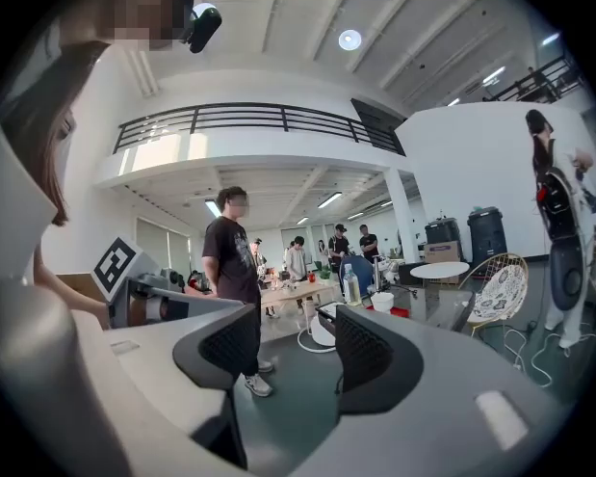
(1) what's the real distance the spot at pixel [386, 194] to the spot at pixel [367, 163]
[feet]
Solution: 10.9
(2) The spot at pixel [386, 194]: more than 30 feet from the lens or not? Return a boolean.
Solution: false
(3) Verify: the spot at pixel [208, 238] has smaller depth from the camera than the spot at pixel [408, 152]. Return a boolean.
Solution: true
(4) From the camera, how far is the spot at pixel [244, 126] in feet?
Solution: 6.3
